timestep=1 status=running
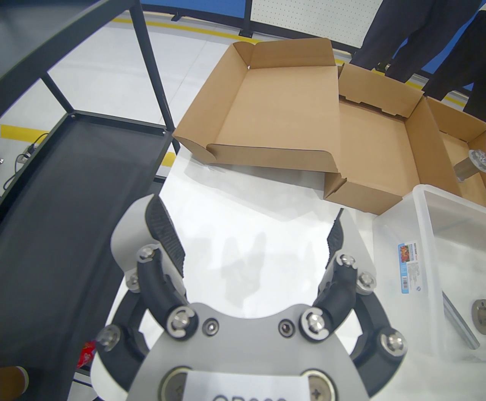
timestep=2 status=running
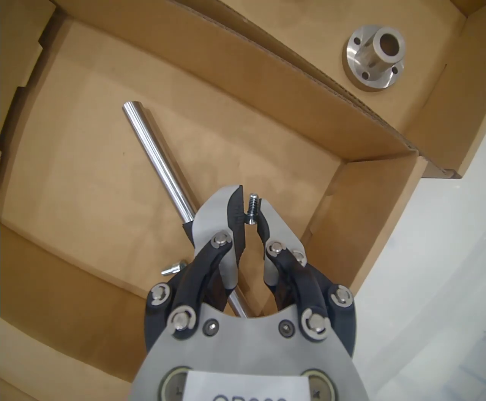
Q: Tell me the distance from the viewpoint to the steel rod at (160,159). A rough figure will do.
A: 15 centimetres
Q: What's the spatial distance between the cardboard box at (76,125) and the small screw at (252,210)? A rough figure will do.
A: 16 centimetres
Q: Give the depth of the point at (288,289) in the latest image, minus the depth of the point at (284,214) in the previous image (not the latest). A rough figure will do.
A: -21 centimetres
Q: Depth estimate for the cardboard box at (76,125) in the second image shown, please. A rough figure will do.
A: 14 centimetres
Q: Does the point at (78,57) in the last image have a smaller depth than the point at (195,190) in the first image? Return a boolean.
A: true
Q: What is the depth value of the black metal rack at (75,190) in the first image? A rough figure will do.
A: 45 centimetres
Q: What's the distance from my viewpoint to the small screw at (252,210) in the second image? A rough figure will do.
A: 13 centimetres
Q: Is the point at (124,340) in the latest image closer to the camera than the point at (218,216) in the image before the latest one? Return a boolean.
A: true
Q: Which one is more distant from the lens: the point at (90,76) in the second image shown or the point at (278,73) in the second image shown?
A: the point at (90,76) in the second image shown
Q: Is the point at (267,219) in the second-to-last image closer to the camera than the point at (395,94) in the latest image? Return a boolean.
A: false
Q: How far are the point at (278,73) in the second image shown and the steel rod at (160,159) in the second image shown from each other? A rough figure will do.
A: 10 centimetres
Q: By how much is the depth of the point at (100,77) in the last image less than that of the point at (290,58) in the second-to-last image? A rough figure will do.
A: 24 centimetres
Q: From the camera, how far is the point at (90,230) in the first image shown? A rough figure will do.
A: 42 centimetres
